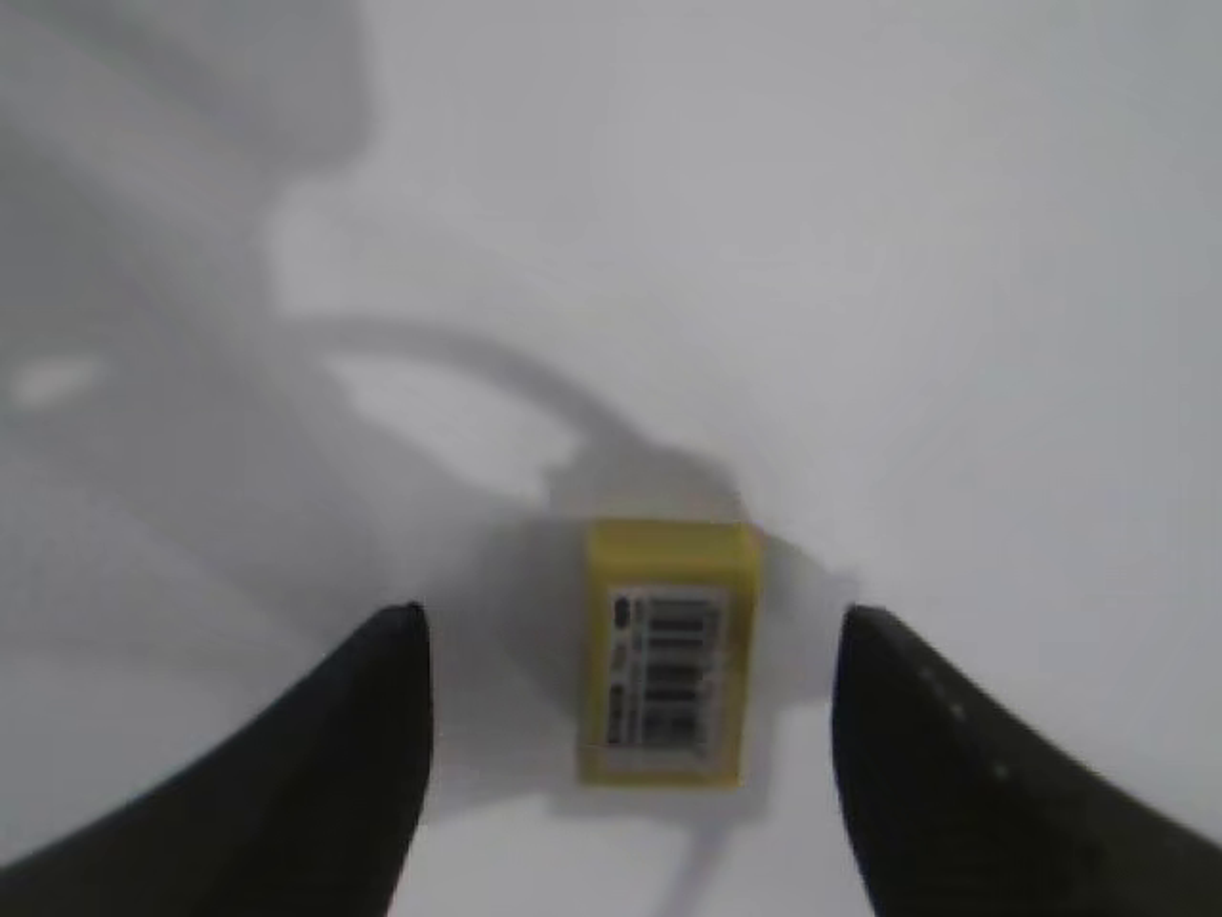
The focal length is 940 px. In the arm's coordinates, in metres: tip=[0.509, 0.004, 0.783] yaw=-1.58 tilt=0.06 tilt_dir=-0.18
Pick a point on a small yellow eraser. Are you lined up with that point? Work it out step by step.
Small yellow eraser: at (667, 656)
Where the gripper would land: (632, 700)
Offset right in the picture ≈ 0.004 m
Offset up in the picture ≈ 0.006 m
Picture right, in the arm's axes = (cos(yaw), sin(yaw)) = (cos(-1.58), sin(-1.58)) = (-0.009, -1.000)
Picture up, in the arm's axes = (-sin(yaw), cos(yaw)) = (1.000, -0.009)
Move = offset right × picture right + offset up × picture up = 0.004 × (-0.009, -1.000) + 0.006 × (1.000, -0.009) = (0.006, -0.004) m
Target = tip + move = (0.509, 0.004) + (0.006, -0.004) = (0.515, 0.000) m
Length of the move = √(0.006² + (-0.004)²) = 0.007 m
Lined up (within 0.02 m)? 0.007 < 0.02, so yes
